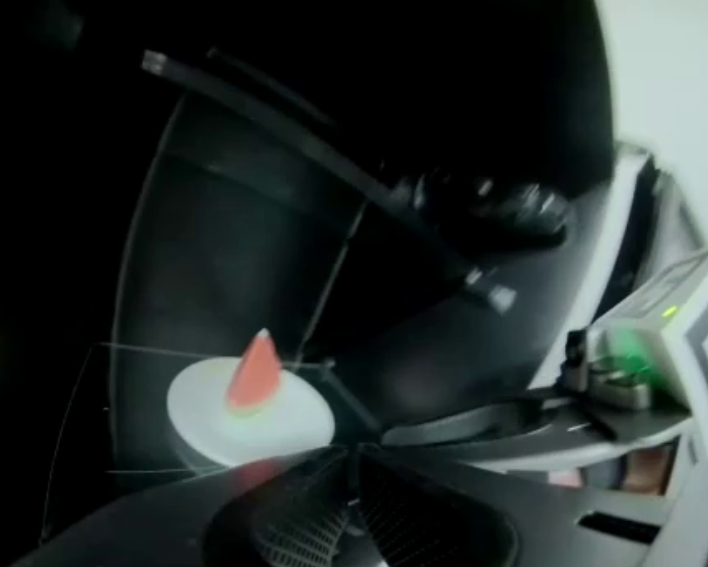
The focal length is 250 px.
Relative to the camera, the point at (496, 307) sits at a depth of 23 centimeters.
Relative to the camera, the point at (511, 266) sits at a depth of 22 centimeters.
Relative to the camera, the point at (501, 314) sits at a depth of 23 centimeters.
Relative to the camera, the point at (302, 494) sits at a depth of 6 centimeters.
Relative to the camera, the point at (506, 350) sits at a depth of 22 centimeters.
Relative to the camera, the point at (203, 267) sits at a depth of 28 centimeters.
